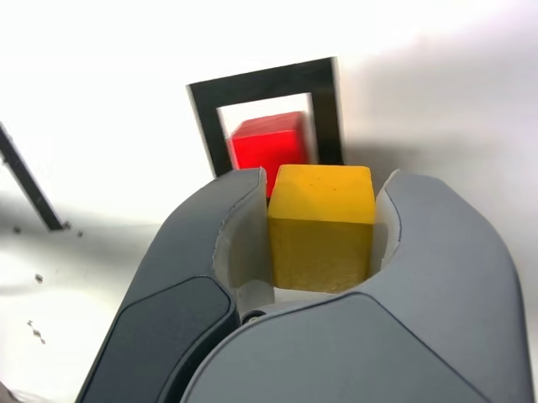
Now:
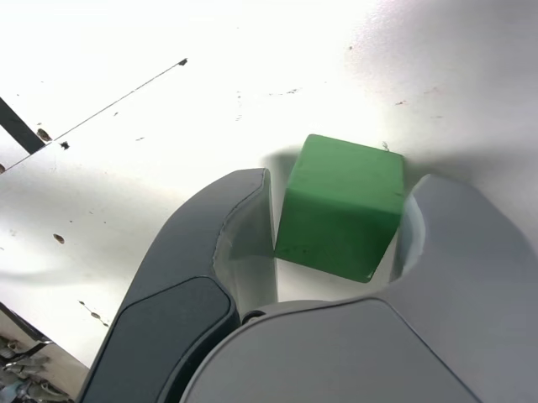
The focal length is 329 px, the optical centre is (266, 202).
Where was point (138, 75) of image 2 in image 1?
[145, 222]
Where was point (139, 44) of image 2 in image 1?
[151, 212]
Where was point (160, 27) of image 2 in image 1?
[165, 210]
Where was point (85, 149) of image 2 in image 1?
[93, 239]
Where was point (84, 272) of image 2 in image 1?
[47, 302]
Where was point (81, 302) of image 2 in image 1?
[29, 323]
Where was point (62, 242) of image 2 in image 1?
[40, 281]
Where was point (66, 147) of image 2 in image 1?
[80, 235]
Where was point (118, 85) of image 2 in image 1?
[132, 221]
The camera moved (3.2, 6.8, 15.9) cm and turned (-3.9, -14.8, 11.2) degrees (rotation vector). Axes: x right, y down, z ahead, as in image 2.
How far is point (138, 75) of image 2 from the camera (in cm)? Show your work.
Match in image 1: (145, 222)
Lens distortion: small
Without the rotation = (145, 222) rotated by (3.9, 14.8, -11.2) degrees = (238, 213)
Parallax in y = 213 - 75 = 138 px
Pixels from centre = 213 - 202 = 11 px
Depth = (focal length * move down - pixels from centre * move ahead) / parallax = (329 * 6.8 - 11 * 15.9) / 138 = (2237.2 - 174.9) / 138 = 2062.3 / 138 = 14.9 cm
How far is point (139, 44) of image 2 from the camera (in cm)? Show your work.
Match in image 1: (151, 212)
Lens distortion: small
Without the rotation = (151, 212) rotated by (3.9, 14.8, -11.2) degrees = (242, 203)
Parallax in y = 203 - 44 = 159 px
Pixels from centre = 203 - 202 = 1 px
Depth = (focal length * move down - pixels from centre * move ahead) / parallax = (329 * 6.8 - 1 * 15.9) / 159 = (2237.2 - 15.9) / 159 = 2221.3 / 159 = 14.0 cm
